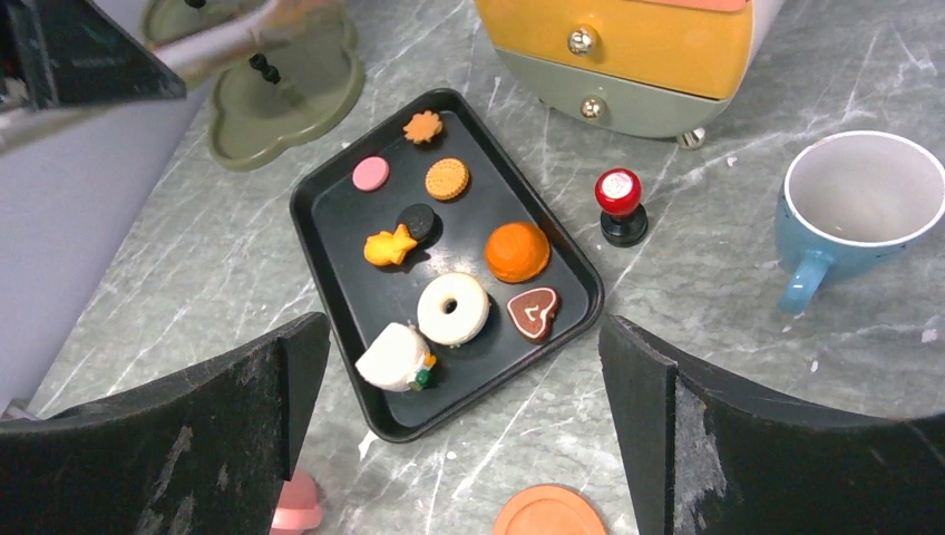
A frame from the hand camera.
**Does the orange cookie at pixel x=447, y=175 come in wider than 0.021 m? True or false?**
True

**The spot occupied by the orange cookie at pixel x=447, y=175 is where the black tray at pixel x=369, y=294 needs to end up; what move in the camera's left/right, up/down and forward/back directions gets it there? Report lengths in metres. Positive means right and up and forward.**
(+0.081, +0.127, +0.013)

